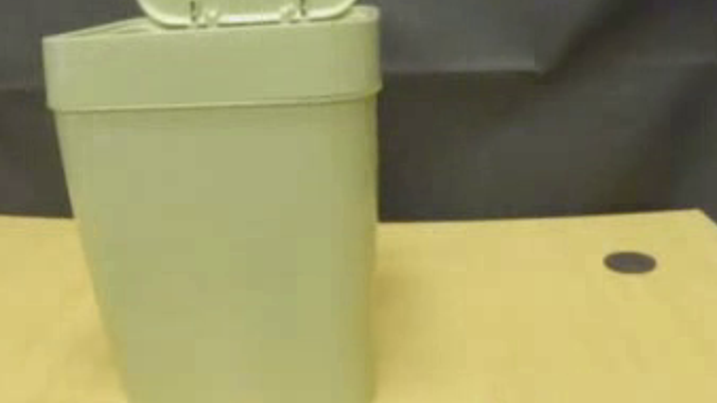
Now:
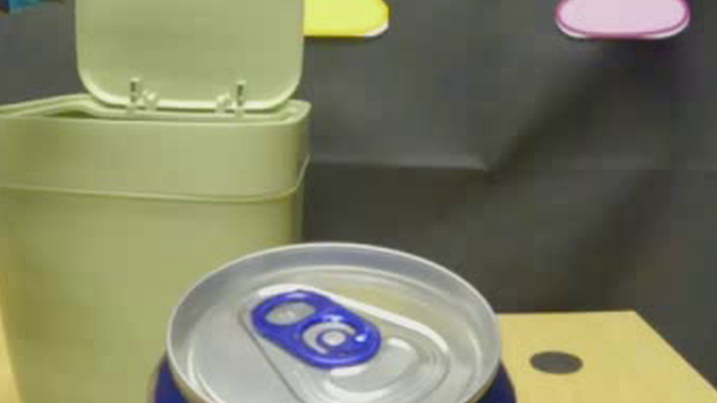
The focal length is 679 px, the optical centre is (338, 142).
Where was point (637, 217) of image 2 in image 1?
[697, 112]
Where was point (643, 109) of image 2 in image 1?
[695, 6]
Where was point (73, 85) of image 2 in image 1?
[131, 10]
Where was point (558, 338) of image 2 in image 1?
[629, 238]
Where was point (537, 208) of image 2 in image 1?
[599, 111]
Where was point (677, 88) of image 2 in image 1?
out of view
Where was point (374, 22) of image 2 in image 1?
out of view
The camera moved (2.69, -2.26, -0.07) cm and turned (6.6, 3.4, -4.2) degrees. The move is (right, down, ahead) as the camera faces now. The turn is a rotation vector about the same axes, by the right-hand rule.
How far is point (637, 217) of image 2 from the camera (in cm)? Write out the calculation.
Same point in image 1: (697, 112)
Lens distortion: too large to triangulate
Depth by eye ~ 78.1 cm
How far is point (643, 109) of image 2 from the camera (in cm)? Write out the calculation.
Same point in image 1: (695, 6)
Lens distortion: too large to triangulate
Depth by eye ~ 76.0 cm
